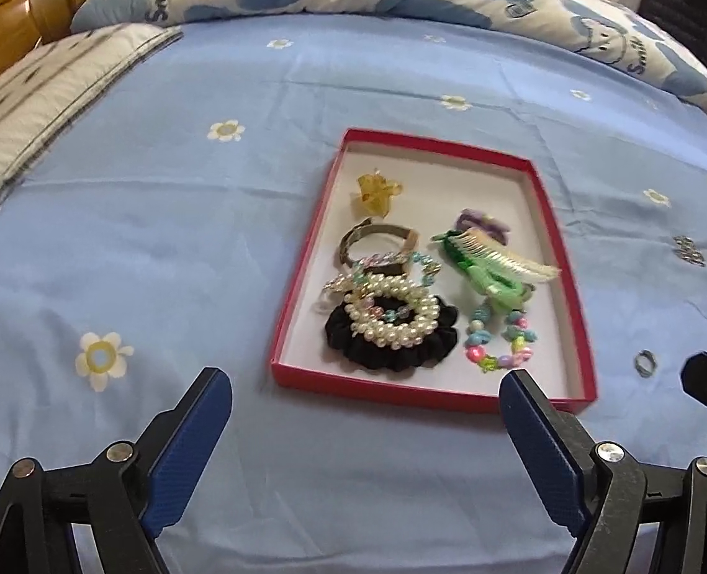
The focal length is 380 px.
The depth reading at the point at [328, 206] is 33.9cm.
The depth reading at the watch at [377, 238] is 32.3cm.
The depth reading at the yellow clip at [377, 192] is 33.5cm.
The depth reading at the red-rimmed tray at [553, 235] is 31.8cm.
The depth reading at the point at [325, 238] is 31.7cm.
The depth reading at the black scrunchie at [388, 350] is 23.7cm.
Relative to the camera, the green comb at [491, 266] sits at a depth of 28.1cm.
